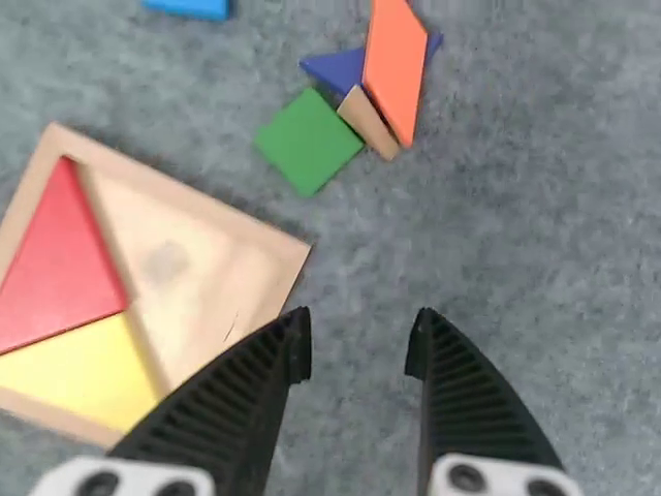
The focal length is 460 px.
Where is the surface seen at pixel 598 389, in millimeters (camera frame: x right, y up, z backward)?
(140, -77, -255)

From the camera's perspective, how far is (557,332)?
24.7 centimetres

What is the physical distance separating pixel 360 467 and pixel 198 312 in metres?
0.115

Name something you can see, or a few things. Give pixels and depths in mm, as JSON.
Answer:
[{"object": "yellow triangle", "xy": [77, 372], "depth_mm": 208}, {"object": "wooden tray", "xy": [277, 248], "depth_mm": 217}, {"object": "orange parallelogram", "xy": [398, 62], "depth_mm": 203}, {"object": "purple triangle", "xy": [341, 67], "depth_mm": 210}, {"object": "grey worktop", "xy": [537, 207], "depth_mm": 240}, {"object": "red triangle", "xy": [57, 258], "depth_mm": 197}]

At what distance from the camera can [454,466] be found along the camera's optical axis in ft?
0.240

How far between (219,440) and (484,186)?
0.190 metres

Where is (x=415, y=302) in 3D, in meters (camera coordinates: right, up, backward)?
(0.038, -0.027, -0.234)

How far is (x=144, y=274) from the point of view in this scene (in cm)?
21.3

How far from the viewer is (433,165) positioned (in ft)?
0.751

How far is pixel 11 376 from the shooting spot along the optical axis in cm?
20.4

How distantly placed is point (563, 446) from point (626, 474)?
4.6 centimetres

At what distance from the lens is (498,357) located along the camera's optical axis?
24.4 cm

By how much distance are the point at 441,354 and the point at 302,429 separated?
147mm

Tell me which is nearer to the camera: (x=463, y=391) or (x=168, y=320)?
(x=463, y=391)

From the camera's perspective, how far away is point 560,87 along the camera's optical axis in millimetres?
237

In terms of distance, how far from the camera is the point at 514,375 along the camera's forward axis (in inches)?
9.73

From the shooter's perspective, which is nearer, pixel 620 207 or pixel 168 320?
pixel 168 320
